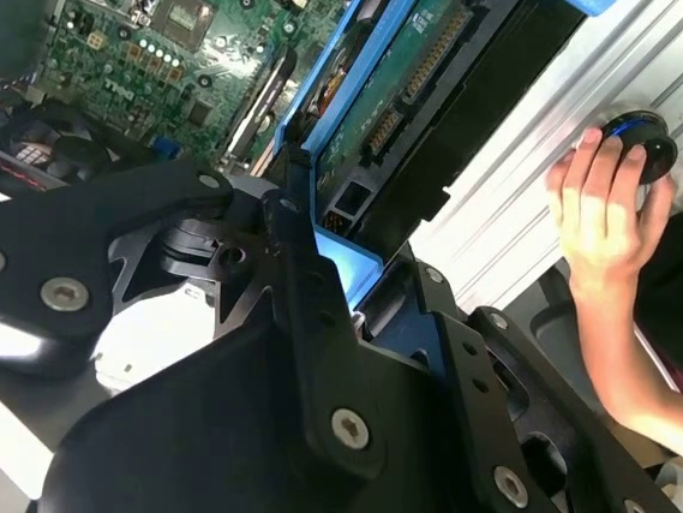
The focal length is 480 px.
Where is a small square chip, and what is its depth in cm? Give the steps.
Position in the image: (184, 15)
Opposite edges: (160, 4), (207, 31)
Apparent size = sqrt((207 - 160)^2 + (31 - 4)^2) = 54 px
True size ≈ 4.1 cm
Distance = focal length * true size / apparent size = 480 * 4.1 / 54 = 36.4 cm
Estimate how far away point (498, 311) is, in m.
0.124
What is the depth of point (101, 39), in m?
0.381
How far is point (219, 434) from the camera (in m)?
0.063
